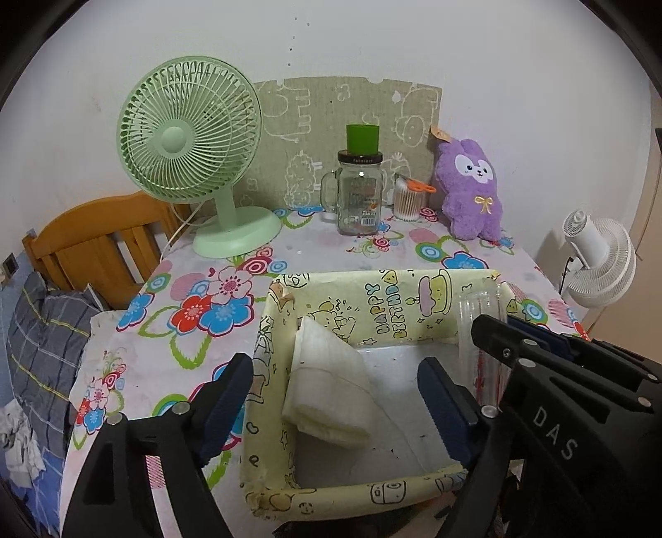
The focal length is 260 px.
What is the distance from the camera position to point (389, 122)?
42.4 centimetres

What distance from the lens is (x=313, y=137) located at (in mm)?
444

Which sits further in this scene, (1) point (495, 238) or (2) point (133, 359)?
(1) point (495, 238)

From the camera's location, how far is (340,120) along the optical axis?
0.423 metres

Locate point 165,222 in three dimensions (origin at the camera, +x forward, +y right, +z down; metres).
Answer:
(0.487, -0.394, -0.158)

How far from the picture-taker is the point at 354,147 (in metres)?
0.346

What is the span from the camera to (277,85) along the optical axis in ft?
1.201

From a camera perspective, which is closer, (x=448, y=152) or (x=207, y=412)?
(x=207, y=412)

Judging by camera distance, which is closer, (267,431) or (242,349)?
(267,431)

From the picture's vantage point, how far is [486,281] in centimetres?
19.6

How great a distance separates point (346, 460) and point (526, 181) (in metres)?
0.725

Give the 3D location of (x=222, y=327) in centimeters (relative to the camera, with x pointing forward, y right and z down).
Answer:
(28.2, -13.2, 4.6)

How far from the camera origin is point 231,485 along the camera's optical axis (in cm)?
15.1

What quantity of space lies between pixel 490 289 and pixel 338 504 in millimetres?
200

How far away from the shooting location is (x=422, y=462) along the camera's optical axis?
161mm

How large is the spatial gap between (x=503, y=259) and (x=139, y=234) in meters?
0.822

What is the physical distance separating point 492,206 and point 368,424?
0.445 metres

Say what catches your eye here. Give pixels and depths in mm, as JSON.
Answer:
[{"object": "cotton-swab pot", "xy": [408, 199], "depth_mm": 453}, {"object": "purple plush rabbit", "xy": [472, 186], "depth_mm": 395}, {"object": "green desk fan", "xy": [190, 141], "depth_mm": 236}, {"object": "yellow cartoon-print box", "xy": [397, 306], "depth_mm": 209}, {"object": "folded white cloth", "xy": [327, 389], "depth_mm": 161}]
